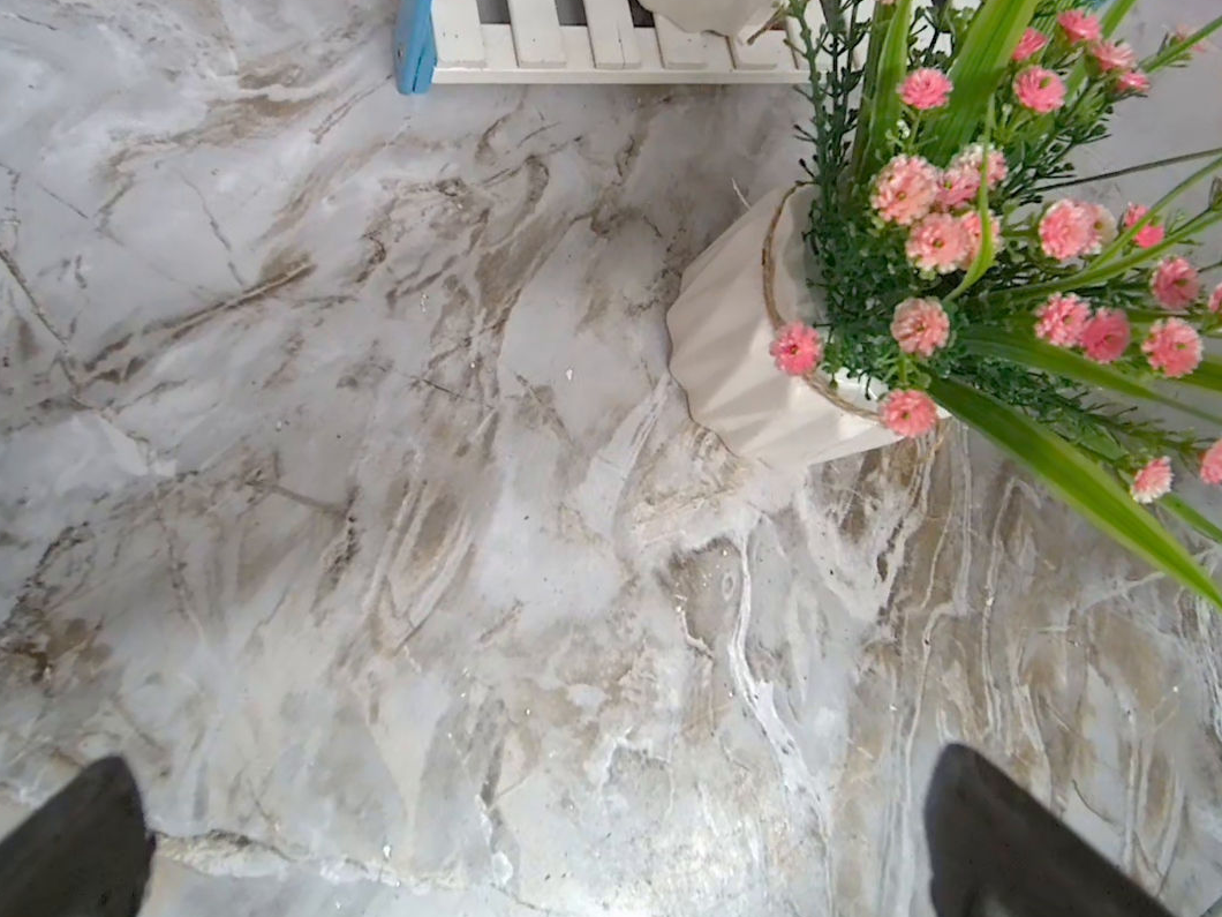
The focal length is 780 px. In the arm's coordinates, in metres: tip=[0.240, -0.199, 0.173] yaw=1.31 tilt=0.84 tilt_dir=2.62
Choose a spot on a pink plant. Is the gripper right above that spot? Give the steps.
Pink plant: pixel (921, 321)
Where the gripper would land: (398, 701)
Error right in the image ≈ 0.118 m
Error up in the image ≈ 0.088 m
Image right, in the arm's axes = (cos(yaw), sin(yaw)) = (cos(1.31), sin(1.31)) = (0.258, 0.966)
Image up, in the arm's axes = (-sin(yaw), cos(yaw)) = (-0.966, 0.258)
Move = error right × image right + error up × image up = 0.118 × (0.258, 0.966) + 0.088 × (-0.966, 0.258) = (-0.055, 0.137) m
Goal = tip + move = (0.240, -0.199) + (-0.055, 0.137) = (0.185, -0.062) m
Distance to move = √((-0.055)² + 0.137²) = 0.148 m
Lined up (within 0.02 m)? 0.148 ≥ 0.02, so no
